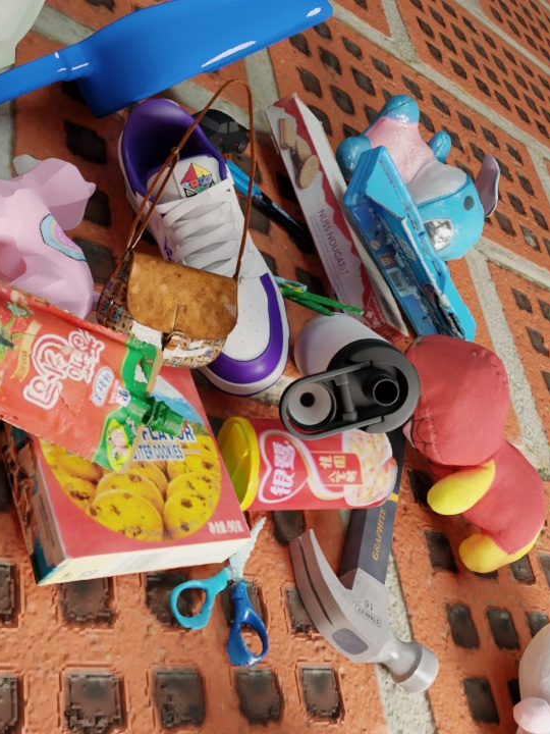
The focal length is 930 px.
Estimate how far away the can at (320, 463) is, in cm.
69.1
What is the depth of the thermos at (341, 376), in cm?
72.0
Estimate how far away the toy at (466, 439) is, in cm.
82.5
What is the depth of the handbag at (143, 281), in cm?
62.3
